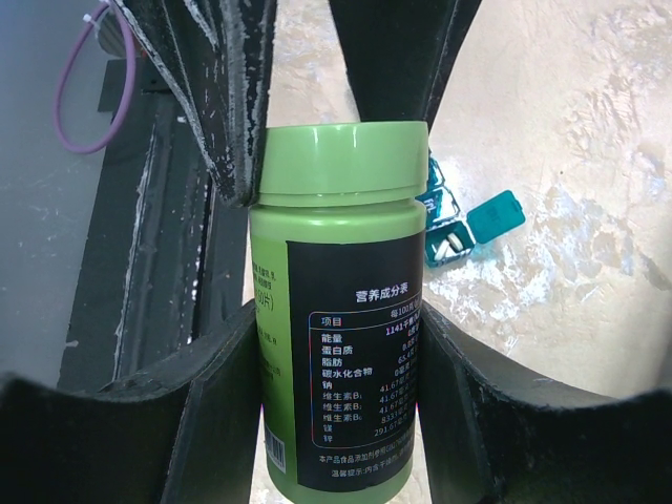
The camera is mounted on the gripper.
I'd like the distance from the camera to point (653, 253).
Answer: 32 cm
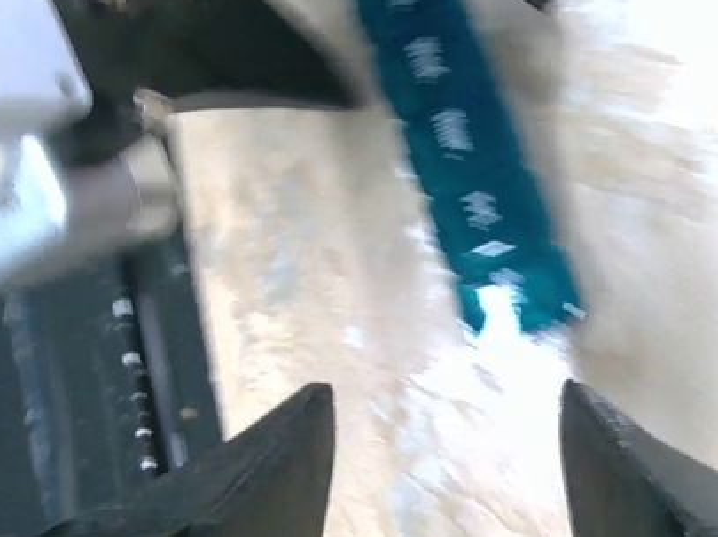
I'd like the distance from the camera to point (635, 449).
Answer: 10 cm
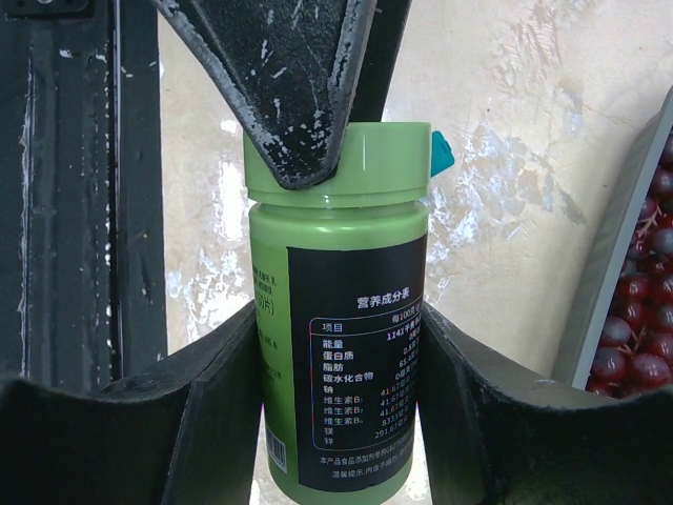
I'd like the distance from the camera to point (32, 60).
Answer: 34 cm
